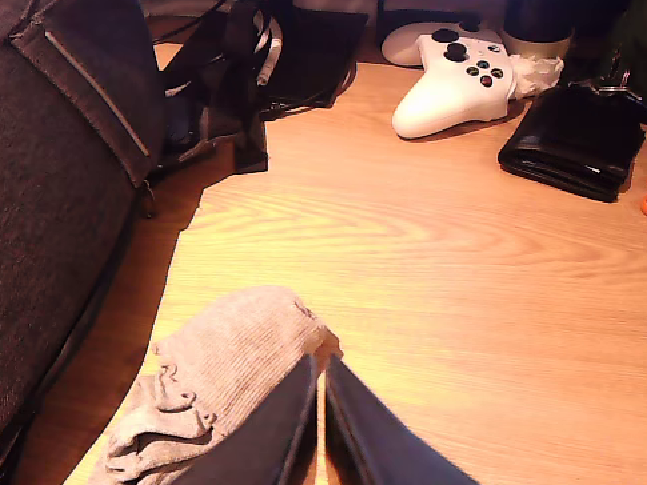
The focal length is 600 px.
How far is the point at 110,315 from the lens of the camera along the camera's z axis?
397 millimetres

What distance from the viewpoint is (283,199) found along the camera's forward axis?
0.47 meters

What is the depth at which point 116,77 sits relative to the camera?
365 mm

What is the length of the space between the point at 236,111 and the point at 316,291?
19.3 centimetres

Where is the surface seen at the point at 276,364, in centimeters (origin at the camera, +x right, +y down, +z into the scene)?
(-2.4, 6.3, 30.9)

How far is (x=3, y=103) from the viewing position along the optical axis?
0.30 meters

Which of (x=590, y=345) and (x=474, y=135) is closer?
(x=590, y=345)

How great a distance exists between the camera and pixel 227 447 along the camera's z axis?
3.54 inches

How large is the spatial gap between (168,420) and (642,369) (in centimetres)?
26.5

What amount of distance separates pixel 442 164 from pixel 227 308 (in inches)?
9.51

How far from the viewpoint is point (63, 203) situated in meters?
0.32

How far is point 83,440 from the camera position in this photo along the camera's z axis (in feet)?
1.10

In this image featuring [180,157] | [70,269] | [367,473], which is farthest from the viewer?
[180,157]

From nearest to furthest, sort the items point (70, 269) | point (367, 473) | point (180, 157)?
point (367, 473)
point (70, 269)
point (180, 157)

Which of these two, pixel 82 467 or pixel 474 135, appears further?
pixel 474 135

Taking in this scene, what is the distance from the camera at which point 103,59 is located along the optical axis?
35.8 cm

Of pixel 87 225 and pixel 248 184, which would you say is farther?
pixel 248 184

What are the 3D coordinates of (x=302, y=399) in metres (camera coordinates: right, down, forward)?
(-0.004, 0.028, 0.106)

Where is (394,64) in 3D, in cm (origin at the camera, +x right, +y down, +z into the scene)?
(7.1, -17.8, 60.8)

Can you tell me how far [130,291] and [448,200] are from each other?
0.795ft

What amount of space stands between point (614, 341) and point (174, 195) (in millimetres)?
329

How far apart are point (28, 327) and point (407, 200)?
11.00 inches

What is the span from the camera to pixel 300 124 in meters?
0.54
